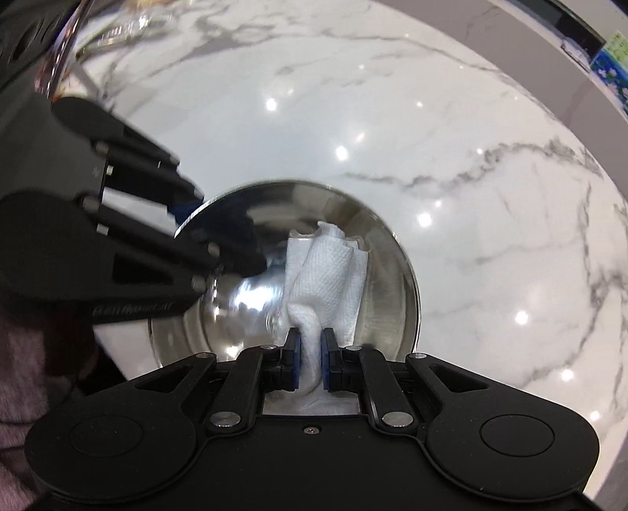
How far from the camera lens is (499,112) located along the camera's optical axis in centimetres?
26.6

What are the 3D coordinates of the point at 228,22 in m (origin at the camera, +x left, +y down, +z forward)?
(0.125, -0.361, 0.316)

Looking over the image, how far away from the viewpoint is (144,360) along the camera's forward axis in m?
0.19

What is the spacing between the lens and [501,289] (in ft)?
0.68

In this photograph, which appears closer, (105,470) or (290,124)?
(105,470)

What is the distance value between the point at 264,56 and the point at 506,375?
0.41 meters

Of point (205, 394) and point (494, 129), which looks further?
point (494, 129)

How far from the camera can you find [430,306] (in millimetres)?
203

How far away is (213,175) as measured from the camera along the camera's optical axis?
23.3 cm

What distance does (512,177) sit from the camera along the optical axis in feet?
0.78

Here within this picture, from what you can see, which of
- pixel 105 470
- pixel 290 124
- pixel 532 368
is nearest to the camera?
pixel 105 470

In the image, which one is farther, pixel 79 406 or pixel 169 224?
pixel 169 224

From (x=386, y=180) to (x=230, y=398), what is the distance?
21.3 centimetres

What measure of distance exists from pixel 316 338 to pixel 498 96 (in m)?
0.37

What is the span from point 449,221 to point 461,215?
0.049ft

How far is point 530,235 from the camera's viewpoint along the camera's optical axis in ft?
0.72

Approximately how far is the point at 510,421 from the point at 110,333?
0.837ft

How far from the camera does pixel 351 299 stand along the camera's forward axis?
152 mm

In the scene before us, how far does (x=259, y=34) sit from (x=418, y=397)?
1.401ft

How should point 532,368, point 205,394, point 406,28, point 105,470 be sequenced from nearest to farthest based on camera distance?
point 105,470, point 205,394, point 532,368, point 406,28

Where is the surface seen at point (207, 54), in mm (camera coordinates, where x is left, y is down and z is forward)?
(134, -270, 290)

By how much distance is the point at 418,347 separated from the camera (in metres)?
0.19

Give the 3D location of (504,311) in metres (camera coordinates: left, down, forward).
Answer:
(-0.157, 0.038, 0.201)
